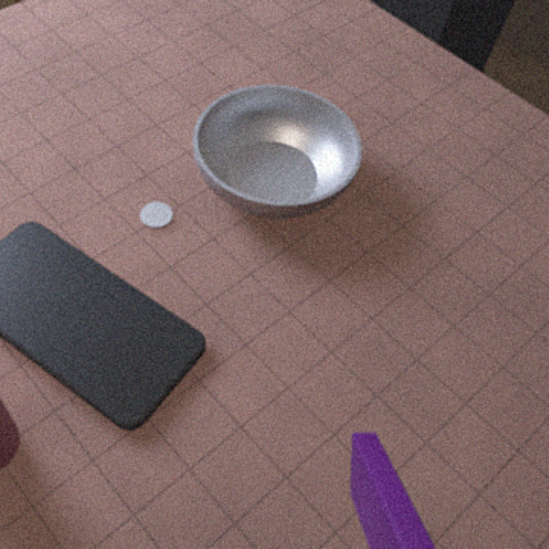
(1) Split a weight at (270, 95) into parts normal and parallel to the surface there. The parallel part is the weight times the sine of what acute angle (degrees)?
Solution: approx. 81°
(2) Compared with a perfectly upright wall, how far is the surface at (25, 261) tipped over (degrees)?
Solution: approx. 90°
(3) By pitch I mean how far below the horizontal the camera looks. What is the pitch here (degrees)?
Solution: approx. 55°
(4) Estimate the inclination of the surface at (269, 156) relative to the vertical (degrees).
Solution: approx. 90°
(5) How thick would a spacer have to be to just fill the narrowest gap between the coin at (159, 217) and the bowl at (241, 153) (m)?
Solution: approx. 0.029 m
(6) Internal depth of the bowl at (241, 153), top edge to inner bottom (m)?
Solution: approx. 0.030 m
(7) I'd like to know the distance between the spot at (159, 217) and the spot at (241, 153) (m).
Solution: approx. 0.078 m
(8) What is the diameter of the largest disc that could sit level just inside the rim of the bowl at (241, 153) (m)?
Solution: approx. 0.102 m
